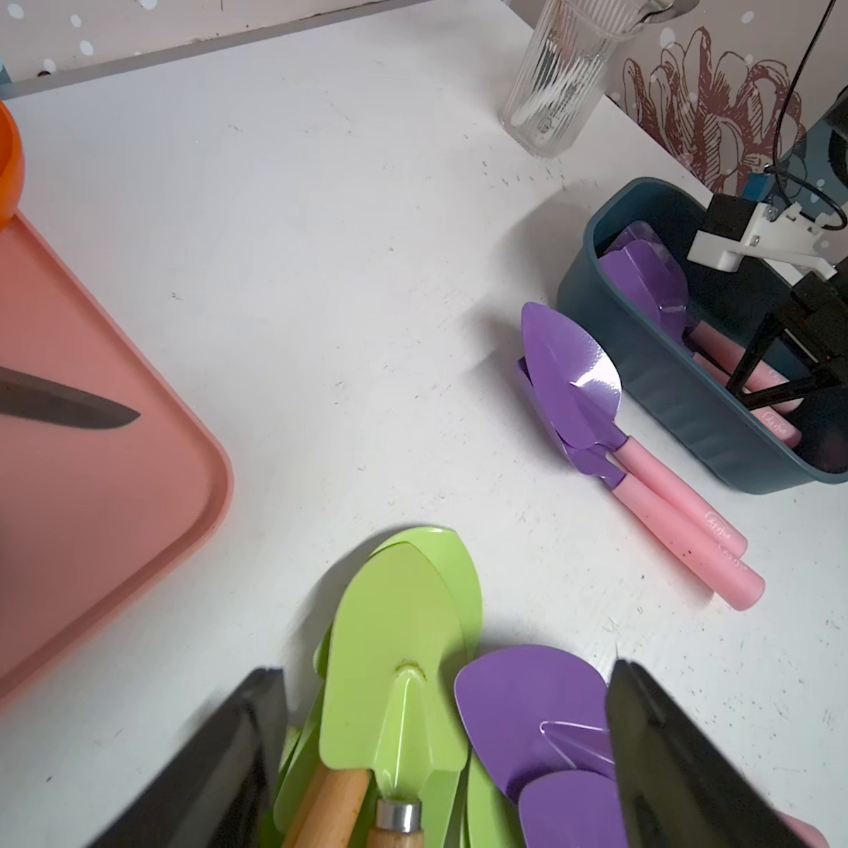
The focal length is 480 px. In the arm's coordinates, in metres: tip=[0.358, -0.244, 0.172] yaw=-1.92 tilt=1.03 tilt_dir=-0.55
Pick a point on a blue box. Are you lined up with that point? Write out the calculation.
Blue box: pixel (661, 389)
Spot straight below the gripper: (351, 697)
Offset right in the image ≈ 0.201 m
Offset up in the image ≈ 0.183 m
Image right, in the arm's axes = (cos(yaw), sin(yaw)) = (cos(-1.92), sin(-1.92)) = (-0.342, -0.940)
Image up, in the arm's axes = (-sin(yaw), cos(yaw)) = (0.940, -0.342)
Move = offset right * image right + offset up * image up = 0.201 * (-0.342, -0.940) + 0.183 * (0.940, -0.342) = (0.103, -0.252) m
New position = tip + move = (0.358, -0.244) + (0.103, -0.252) = (0.461, -0.496) m
Length of the move = sqrt(0.103^2 + (-0.252)^2) = 0.272 m
Lined up (within 0.02 m)? 0.272 >= 0.02, so no
